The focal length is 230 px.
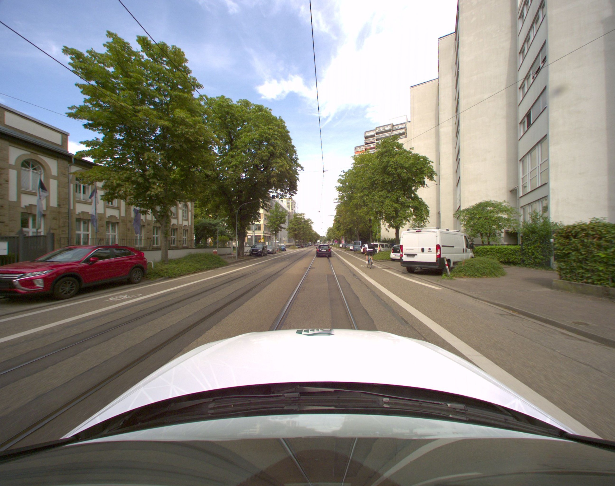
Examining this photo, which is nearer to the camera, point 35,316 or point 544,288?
point 35,316

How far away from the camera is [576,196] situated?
13014 millimetres

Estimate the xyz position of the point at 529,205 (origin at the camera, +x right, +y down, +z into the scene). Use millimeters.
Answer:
(15972, -2643, 16909)

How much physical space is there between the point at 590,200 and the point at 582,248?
1039cm

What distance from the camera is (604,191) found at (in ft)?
41.0

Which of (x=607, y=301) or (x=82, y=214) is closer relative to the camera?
(x=607, y=301)

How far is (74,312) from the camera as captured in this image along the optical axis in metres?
5.54

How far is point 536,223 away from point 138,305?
18720 millimetres

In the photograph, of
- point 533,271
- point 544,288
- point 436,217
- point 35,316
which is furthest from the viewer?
point 436,217

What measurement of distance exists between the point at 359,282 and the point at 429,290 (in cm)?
253

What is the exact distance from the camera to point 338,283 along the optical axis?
8595mm

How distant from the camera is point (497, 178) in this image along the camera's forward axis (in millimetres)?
20363

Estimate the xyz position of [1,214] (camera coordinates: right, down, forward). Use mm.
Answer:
(-18061, -1543, 13384)

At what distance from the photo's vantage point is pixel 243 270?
13.6 metres

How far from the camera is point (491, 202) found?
2060 centimetres

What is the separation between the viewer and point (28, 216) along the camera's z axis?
600 inches

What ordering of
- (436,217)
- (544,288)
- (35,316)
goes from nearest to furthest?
1. (35,316)
2. (544,288)
3. (436,217)

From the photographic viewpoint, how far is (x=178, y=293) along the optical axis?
7197 mm

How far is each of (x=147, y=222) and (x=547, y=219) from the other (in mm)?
33000

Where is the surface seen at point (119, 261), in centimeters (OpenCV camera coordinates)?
(-751, 76, 897)

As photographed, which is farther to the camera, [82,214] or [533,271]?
[82,214]

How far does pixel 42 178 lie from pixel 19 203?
2.42 meters

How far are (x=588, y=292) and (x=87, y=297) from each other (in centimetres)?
1494
